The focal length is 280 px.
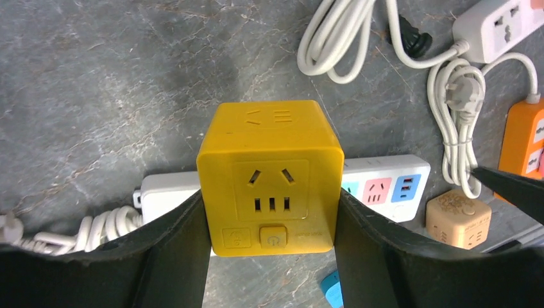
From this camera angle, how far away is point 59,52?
0.605 ft

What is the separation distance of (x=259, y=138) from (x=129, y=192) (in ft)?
0.588

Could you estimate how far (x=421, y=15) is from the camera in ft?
0.866

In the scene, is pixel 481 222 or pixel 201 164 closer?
pixel 201 164

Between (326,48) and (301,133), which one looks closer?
(301,133)

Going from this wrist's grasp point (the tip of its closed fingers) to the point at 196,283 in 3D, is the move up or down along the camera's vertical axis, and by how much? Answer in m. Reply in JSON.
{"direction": "down", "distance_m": 0.031}

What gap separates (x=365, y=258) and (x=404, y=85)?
25.2cm

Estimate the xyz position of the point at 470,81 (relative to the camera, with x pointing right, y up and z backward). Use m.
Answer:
(0.196, 0.074, -0.277)

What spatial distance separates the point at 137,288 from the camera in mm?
62

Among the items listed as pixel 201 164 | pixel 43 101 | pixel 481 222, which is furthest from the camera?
pixel 481 222

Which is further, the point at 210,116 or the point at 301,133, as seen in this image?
the point at 210,116

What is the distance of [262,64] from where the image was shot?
233 millimetres

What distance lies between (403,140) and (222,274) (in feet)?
0.853

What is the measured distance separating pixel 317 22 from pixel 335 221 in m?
0.171

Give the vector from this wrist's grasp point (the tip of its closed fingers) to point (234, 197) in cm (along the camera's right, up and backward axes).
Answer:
(-1.5, 0.1, 3.4)

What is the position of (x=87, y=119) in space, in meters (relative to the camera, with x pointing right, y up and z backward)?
(-0.141, 0.026, -0.206)

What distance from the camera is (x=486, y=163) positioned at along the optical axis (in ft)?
1.306

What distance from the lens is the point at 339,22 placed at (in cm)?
21.0

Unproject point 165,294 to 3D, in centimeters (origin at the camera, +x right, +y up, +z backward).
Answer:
(-3.1, -3.9, -7.8)

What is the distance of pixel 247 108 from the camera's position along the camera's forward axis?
5.46 inches

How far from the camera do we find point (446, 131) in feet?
1.055

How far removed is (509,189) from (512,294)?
227 millimetres

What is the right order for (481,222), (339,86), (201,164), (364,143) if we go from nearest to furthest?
(201,164) → (339,86) → (364,143) → (481,222)

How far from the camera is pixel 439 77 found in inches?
11.47

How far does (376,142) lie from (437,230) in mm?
173

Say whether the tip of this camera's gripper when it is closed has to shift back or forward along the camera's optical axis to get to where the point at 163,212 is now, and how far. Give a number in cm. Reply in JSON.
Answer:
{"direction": "forward", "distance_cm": 7.4}

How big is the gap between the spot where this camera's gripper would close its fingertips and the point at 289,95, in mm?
127
